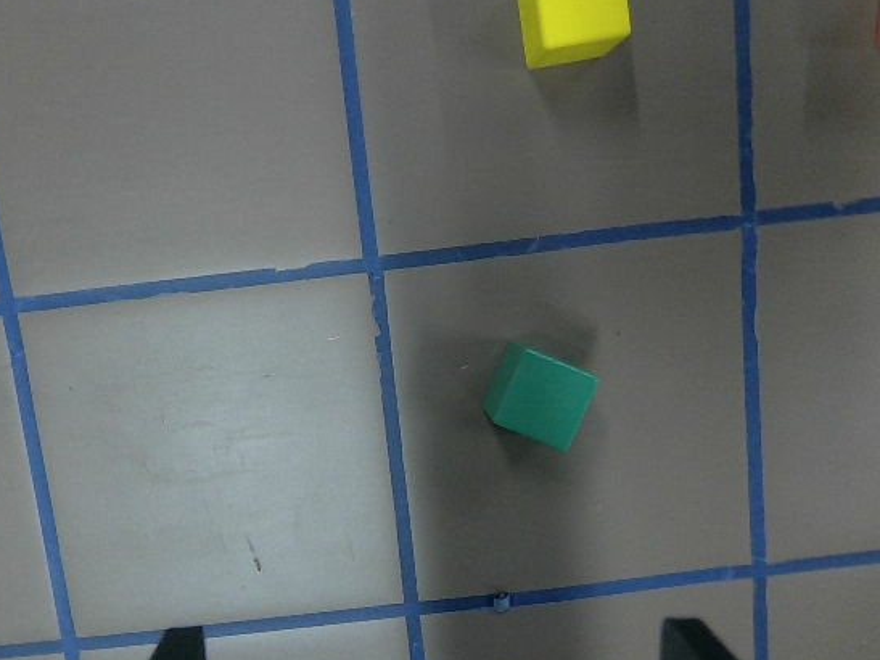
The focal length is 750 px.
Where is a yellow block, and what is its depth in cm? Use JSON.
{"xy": [575, 21], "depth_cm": 40.5}
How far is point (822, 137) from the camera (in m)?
0.466
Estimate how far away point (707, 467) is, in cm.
50.5
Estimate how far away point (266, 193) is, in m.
0.470
